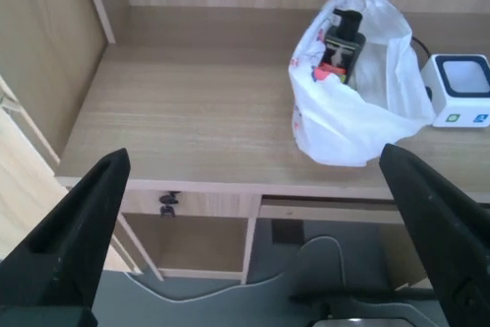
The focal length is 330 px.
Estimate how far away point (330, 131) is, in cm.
44.9
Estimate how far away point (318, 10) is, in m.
0.749
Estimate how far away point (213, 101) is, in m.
0.587
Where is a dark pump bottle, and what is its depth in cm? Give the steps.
Position in the image: (344, 40)
Endpoints: (325, 38), (360, 50)
Size in the image = sqrt((360 - 325)**2 + (50 - 38)**2) = 37 px
Physical size ~ 6.0 cm
Depth = focal length * physical size / size in the image = 330 * 6.0 / 37 = 53.5 cm
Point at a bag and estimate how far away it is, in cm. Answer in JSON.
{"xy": [348, 120], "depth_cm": 44.0}
